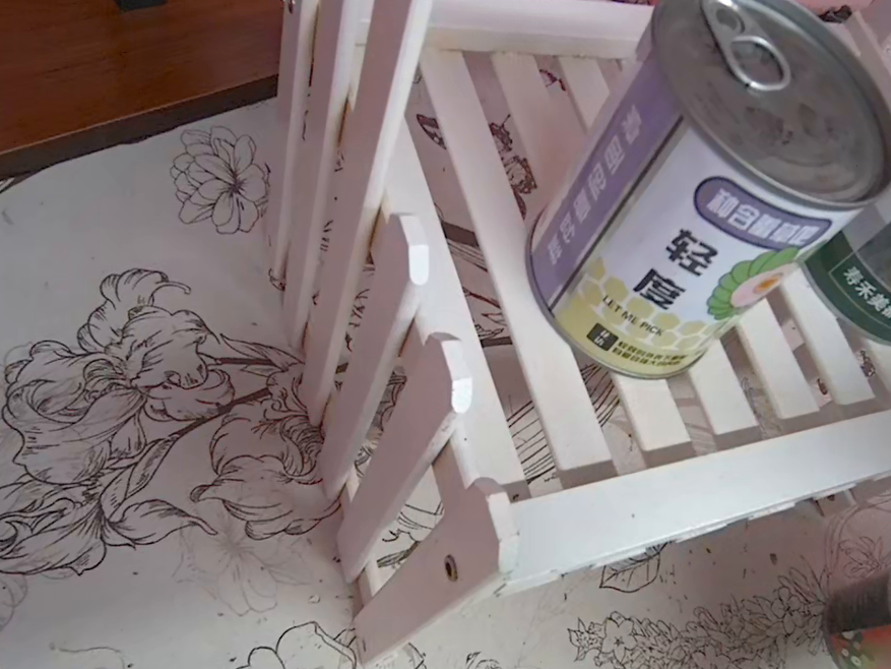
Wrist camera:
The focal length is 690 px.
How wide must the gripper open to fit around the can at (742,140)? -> 6cm
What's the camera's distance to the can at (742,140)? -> 16cm
